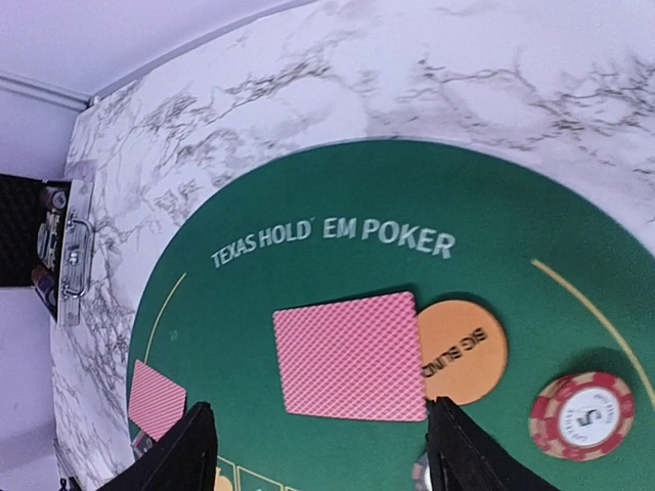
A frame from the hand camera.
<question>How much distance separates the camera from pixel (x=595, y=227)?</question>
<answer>11.8 cm.</answer>
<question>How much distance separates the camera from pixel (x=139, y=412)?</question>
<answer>27.9 cm.</answer>
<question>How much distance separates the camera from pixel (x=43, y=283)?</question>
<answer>42.5 cm.</answer>
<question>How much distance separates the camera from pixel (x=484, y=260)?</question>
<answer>14.5 cm.</answer>
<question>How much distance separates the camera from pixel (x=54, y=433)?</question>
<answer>55.9 cm.</answer>
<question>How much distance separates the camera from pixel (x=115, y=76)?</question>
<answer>43.0 cm.</answer>
